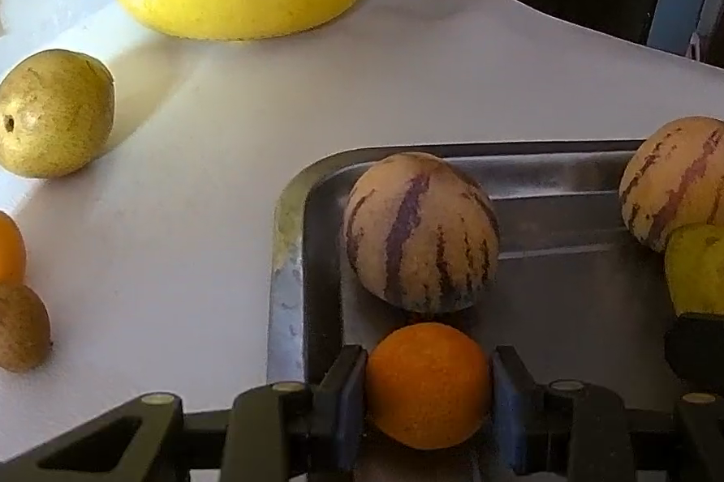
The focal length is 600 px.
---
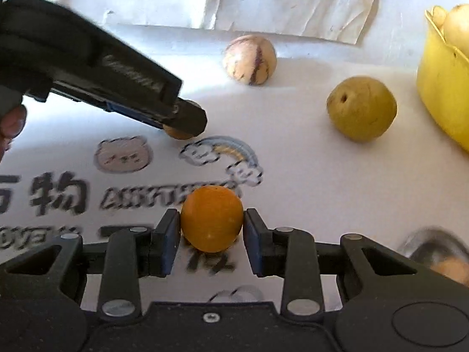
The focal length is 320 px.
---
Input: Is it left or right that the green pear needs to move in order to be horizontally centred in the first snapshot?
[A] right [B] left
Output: A
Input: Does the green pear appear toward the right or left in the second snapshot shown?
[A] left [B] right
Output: B
